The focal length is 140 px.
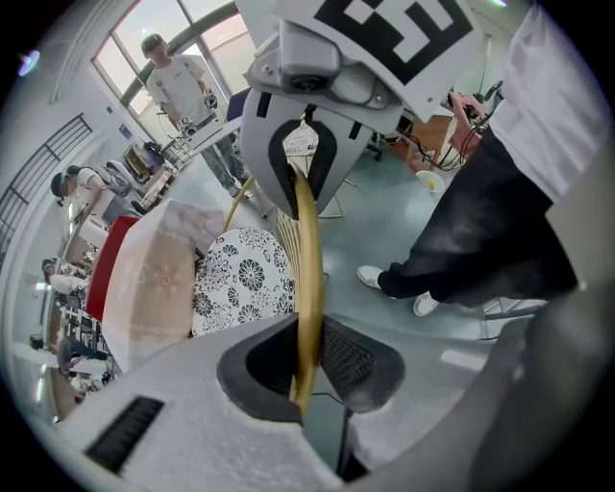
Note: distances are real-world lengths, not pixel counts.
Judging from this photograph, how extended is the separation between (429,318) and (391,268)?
37.5cm

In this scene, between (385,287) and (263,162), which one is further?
(385,287)

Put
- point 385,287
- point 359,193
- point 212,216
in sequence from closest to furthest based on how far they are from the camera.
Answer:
point 212,216 → point 385,287 → point 359,193

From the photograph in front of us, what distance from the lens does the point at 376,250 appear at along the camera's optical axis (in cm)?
83.0

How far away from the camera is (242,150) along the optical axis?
0.292ft

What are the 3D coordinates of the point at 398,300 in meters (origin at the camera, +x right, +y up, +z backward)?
(0.490, -0.310, -0.679)

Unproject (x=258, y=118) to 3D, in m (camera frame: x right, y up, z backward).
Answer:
(-0.032, 0.080, -0.073)

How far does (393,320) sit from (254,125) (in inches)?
34.99

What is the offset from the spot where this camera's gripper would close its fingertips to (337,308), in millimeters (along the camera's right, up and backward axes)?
(157, -308, -633)

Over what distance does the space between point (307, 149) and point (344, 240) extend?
570 millimetres

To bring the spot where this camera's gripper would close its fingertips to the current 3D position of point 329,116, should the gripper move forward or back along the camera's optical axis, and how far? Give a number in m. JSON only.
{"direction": "back", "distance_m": 0.030}

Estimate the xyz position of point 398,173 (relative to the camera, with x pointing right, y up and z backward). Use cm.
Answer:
(76.9, 59.1, -104.4)

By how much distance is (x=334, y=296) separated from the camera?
77.8cm

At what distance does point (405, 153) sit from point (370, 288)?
4.429 feet

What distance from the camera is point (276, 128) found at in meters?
0.080

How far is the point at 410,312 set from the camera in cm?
63.3

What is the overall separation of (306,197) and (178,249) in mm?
580

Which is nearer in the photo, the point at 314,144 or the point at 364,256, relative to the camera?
the point at 314,144

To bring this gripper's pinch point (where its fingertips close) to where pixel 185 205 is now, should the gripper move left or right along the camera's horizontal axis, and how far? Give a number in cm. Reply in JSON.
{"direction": "left", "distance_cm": 48.9}

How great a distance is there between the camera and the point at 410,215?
0.865 metres

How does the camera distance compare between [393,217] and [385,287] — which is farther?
[393,217]

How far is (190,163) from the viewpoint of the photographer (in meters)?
2.867

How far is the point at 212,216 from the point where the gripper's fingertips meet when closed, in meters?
0.643

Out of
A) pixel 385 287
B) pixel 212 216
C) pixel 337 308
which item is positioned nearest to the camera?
pixel 212 216

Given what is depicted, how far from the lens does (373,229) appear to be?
89.2 cm

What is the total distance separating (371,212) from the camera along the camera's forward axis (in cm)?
94.6

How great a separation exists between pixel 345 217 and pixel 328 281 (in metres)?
0.451
